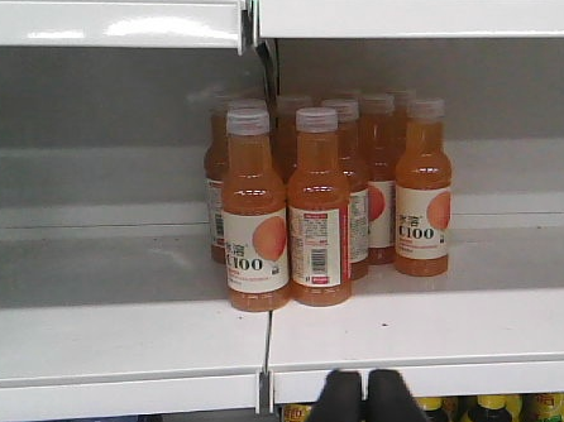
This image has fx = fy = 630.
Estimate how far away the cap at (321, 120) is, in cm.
58.4
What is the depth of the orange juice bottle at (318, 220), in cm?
63.0
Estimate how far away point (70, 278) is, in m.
0.711
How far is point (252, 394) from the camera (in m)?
0.544
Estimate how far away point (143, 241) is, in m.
0.820
